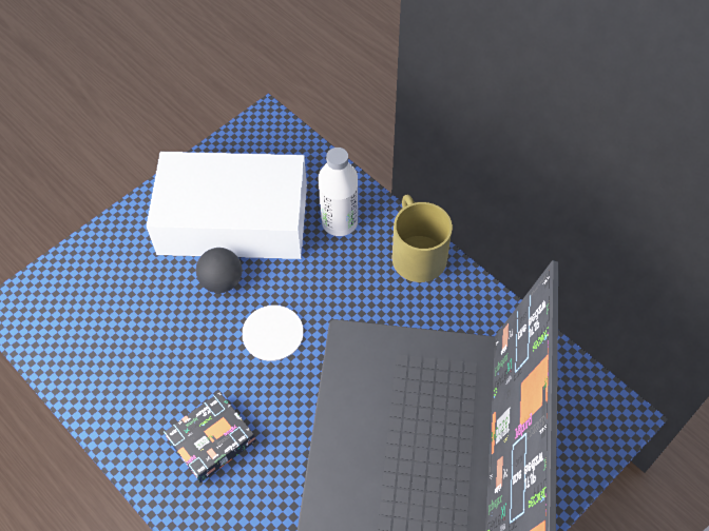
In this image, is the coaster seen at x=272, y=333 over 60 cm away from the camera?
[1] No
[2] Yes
2
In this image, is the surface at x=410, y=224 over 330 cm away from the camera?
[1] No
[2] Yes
1
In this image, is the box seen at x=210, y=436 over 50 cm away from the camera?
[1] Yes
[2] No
1
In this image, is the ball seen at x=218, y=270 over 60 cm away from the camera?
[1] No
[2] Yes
2
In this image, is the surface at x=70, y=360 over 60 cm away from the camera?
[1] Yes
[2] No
1
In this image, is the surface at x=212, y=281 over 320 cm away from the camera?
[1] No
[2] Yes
1
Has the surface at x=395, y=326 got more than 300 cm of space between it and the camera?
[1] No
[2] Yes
1
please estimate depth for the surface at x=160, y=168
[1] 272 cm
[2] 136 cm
2
